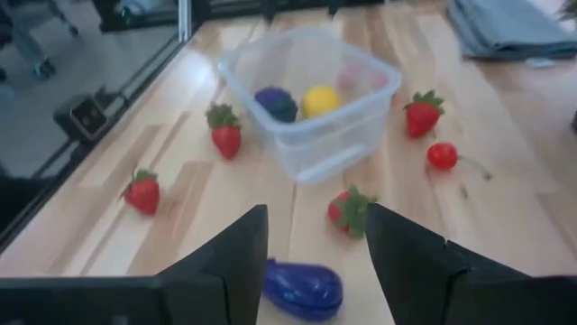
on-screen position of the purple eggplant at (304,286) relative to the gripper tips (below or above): below
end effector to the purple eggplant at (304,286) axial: 4.6 cm
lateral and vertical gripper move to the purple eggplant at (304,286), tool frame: left 0.2 cm, down 7.7 cm
